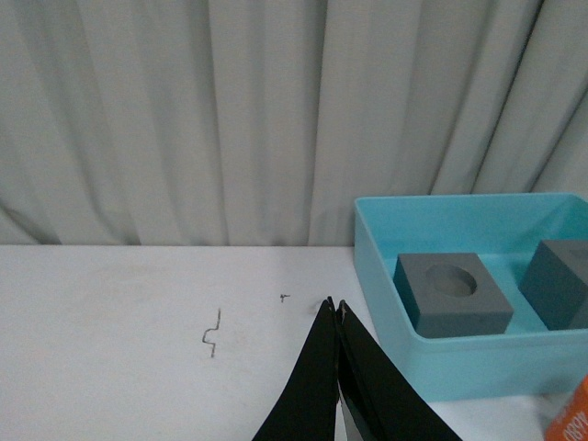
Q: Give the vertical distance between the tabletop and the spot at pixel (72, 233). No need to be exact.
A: 3cm
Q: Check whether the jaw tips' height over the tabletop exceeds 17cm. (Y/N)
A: Y
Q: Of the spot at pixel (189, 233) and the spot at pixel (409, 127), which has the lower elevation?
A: the spot at pixel (189, 233)
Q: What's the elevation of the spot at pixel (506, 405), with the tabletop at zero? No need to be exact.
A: 0cm
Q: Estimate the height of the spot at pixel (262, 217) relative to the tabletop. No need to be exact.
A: 6cm
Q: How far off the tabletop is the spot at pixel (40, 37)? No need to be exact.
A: 29cm
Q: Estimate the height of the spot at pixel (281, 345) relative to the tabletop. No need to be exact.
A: 0cm
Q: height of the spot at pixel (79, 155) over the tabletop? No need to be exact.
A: 16cm
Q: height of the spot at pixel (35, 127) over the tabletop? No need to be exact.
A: 20cm
